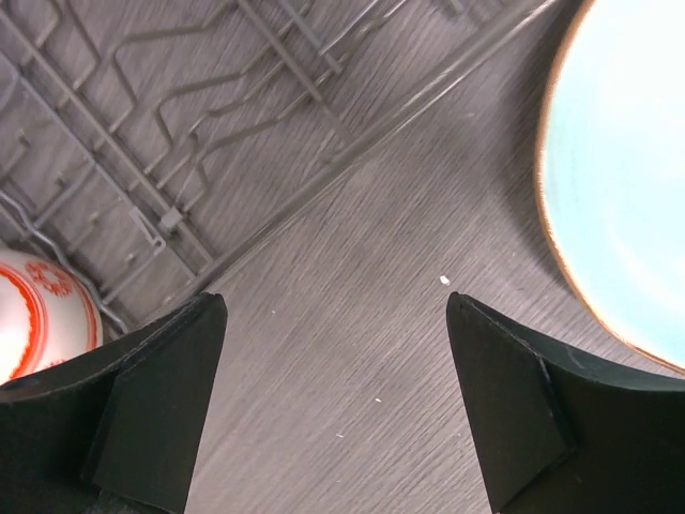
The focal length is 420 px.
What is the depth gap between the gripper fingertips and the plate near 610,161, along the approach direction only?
0.055 meters in the pointing direction.
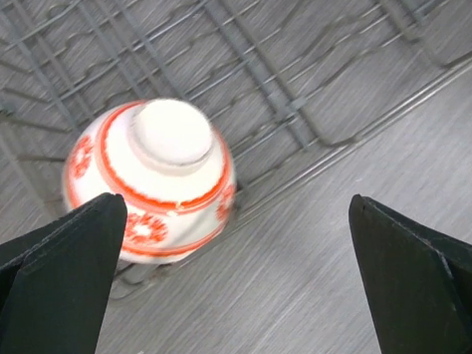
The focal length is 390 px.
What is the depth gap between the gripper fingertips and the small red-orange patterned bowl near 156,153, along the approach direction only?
0.057 meters in the pointing direction.
